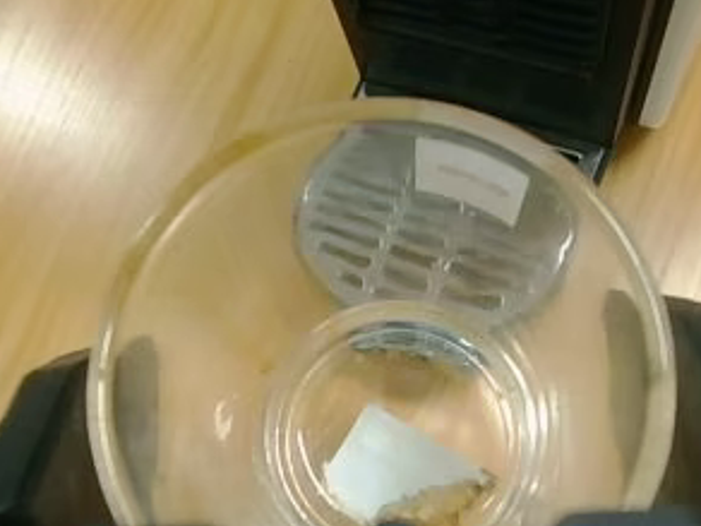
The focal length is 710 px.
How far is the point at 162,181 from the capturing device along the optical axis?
27.8 cm

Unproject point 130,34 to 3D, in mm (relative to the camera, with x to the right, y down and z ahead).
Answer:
(-87, -89, 306)

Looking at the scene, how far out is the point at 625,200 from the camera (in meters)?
0.237

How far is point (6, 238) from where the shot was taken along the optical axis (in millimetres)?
284

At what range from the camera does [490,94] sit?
223mm

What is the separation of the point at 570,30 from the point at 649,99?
0.052 metres

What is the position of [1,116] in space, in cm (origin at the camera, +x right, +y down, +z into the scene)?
(-14.0, -5.7, 30.6)

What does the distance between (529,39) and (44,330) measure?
0.632 ft

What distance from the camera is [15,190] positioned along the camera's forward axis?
29.1 cm

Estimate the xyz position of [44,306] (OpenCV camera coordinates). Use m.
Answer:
(-0.113, 0.016, 0.270)

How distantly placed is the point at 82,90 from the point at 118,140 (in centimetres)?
3.0

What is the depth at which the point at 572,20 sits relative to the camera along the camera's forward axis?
0.582 feet

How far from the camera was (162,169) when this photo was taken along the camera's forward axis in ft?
0.919

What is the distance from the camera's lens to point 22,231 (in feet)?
0.930

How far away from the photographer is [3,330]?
0.270 meters
